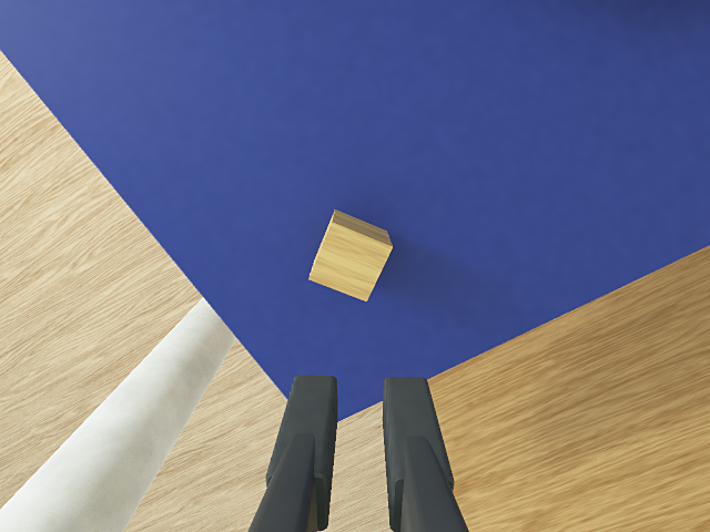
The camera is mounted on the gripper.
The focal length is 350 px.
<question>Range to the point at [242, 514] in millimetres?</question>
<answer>1184 mm</answer>
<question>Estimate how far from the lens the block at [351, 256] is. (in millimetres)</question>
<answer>156 mm</answer>
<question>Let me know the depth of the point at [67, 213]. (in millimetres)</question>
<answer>828 mm</answer>
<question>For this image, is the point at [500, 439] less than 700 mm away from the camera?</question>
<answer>Yes</answer>
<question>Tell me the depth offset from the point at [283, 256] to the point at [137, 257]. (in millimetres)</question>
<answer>680 mm</answer>
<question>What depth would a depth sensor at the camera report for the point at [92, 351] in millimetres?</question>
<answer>959 mm</answer>
